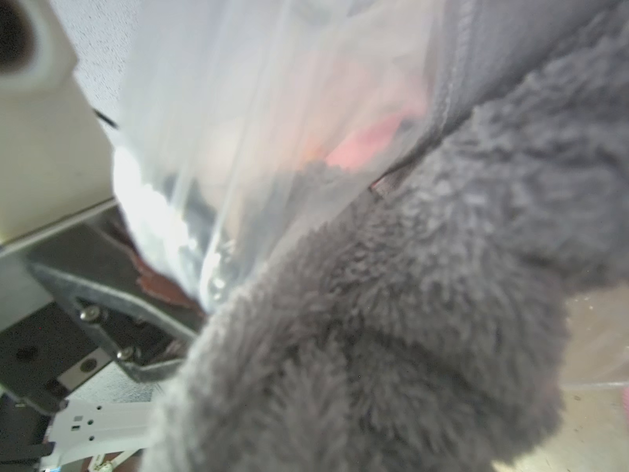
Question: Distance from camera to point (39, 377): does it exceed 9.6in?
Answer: no

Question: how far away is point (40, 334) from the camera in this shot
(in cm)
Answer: roughly 9.6cm

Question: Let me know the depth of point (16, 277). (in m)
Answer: roughly 0.074m

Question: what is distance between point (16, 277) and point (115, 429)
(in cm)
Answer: roughly 38.3cm

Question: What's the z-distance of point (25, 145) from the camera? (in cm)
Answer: roughly 7.2cm

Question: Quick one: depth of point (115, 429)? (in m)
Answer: roughly 0.333m

